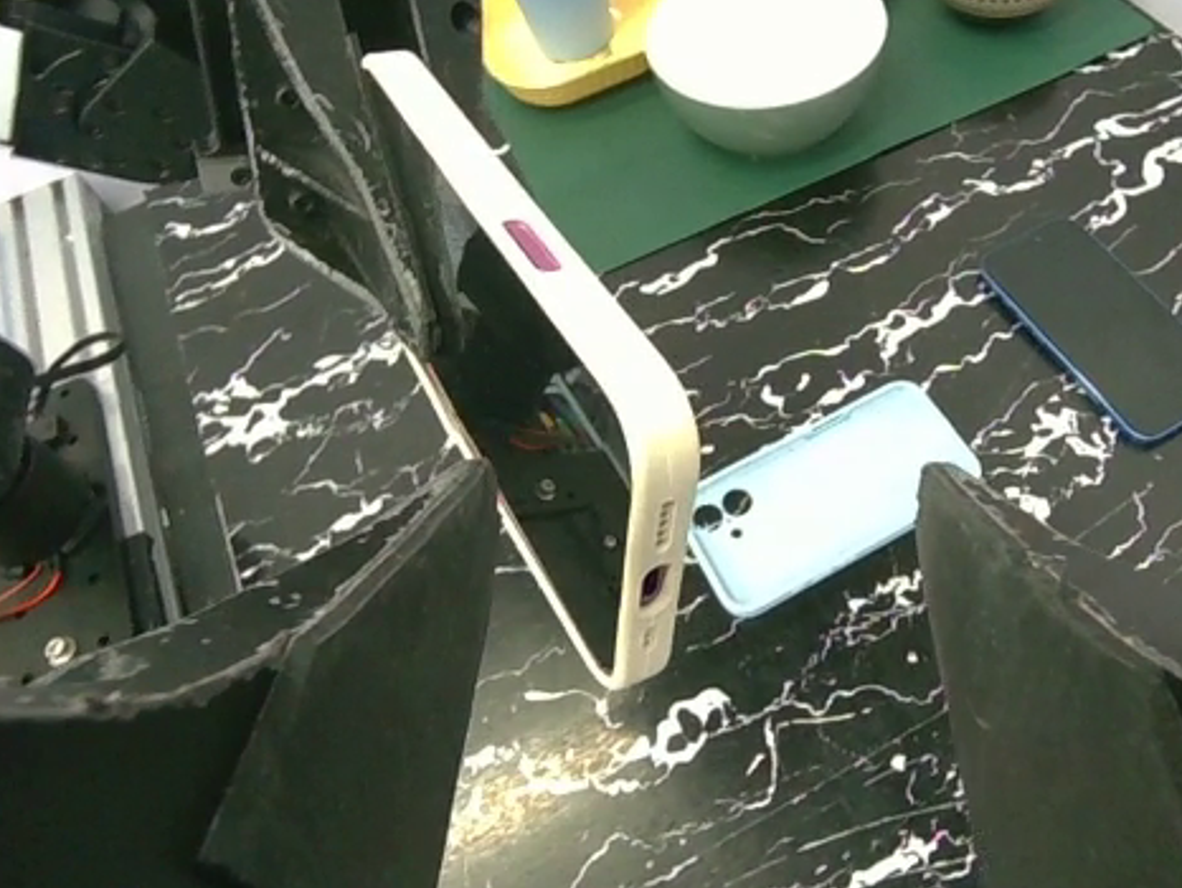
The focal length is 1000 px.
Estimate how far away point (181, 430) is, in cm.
59.9
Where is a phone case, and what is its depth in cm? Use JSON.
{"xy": [823, 496], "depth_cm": 52.3}
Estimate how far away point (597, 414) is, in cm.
16.1
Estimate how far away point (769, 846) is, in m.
0.433
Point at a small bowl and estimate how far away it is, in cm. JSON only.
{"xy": [767, 39], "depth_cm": 67.9}
